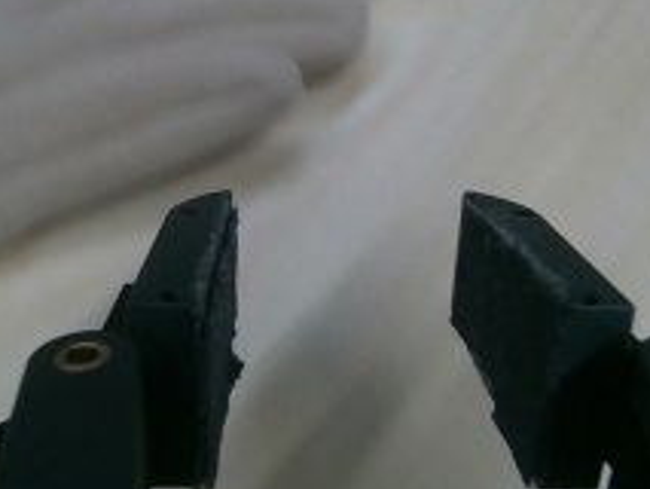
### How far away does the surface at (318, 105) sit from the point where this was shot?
15.5 centimetres.

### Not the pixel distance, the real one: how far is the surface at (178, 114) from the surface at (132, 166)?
1.5 centimetres.

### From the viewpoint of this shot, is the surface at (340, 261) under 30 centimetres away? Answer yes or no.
Yes.

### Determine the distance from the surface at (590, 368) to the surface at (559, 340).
0.5 centimetres.

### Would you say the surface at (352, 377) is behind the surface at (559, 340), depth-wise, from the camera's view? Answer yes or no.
Yes.

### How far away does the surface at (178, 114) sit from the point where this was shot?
14.4 centimetres.

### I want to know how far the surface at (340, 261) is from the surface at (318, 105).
4.0 centimetres.

